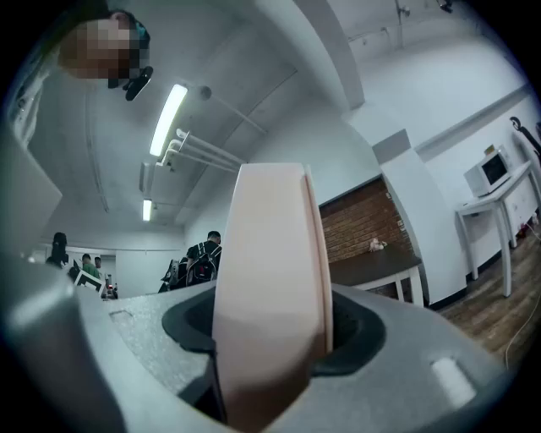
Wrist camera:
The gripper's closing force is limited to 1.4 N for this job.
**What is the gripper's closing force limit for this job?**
The closing force limit is 1.4 N.

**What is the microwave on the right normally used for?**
Heating food

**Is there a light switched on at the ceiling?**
Yes, a ceiling light is on.

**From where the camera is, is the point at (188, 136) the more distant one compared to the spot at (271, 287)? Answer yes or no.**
Yes

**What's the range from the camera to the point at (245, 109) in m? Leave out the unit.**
1.71

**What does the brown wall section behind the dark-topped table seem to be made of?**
It seems to be made of brick.

